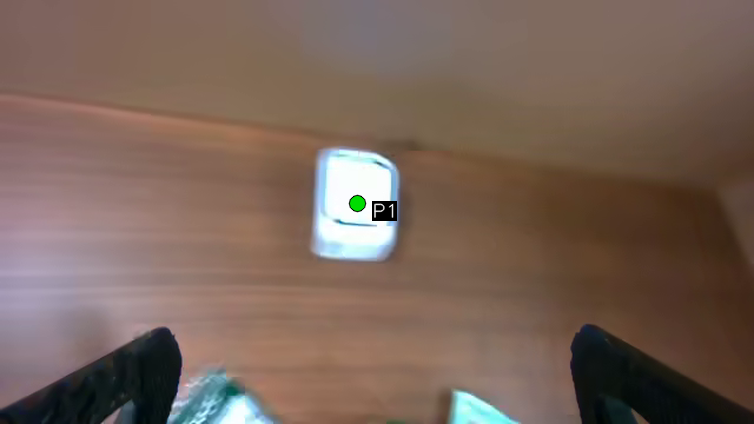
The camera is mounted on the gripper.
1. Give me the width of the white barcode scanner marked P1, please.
Edge to edge, the white barcode scanner marked P1 spans 10.7 cm.
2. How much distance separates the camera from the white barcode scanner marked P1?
Measured from the camera, the white barcode scanner marked P1 is 46.6 cm away.
